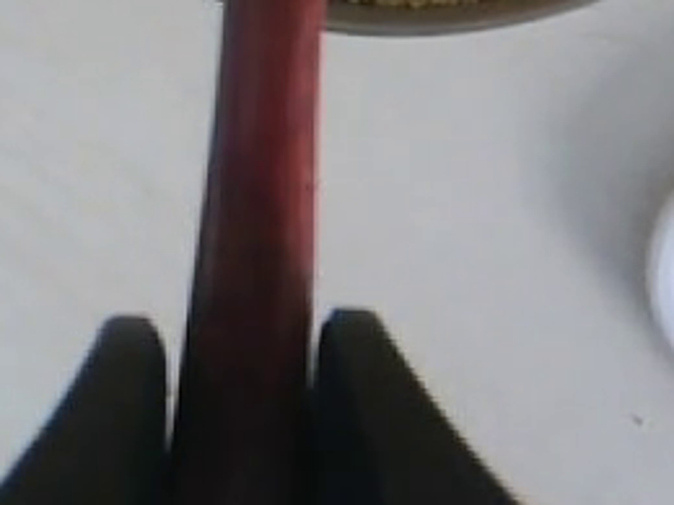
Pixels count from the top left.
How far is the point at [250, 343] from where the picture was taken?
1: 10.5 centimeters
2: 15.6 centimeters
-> 1
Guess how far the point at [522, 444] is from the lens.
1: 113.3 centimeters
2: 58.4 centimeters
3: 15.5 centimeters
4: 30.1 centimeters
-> 4
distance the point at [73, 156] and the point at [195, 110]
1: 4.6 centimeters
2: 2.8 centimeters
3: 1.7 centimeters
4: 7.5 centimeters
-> 2
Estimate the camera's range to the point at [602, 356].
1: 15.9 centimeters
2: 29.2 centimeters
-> 2
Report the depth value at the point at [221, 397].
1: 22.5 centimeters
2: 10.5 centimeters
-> 2
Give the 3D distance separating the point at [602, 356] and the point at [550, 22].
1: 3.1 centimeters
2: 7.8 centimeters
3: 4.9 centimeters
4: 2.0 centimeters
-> 2
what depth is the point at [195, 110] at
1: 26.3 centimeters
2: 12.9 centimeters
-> 1
